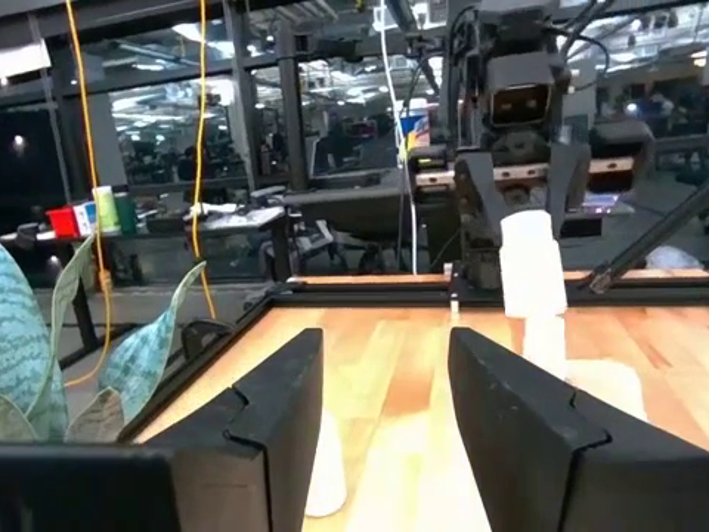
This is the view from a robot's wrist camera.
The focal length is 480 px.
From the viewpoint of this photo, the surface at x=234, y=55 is 326 cm away.
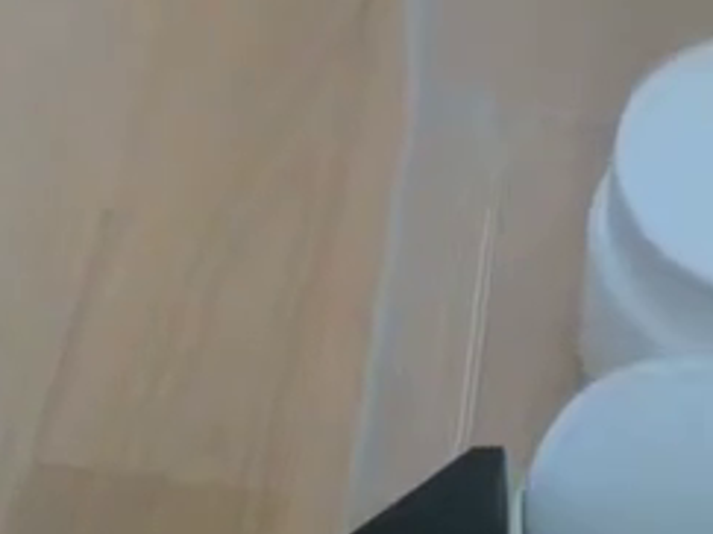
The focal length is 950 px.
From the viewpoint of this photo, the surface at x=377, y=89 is 20 cm away.
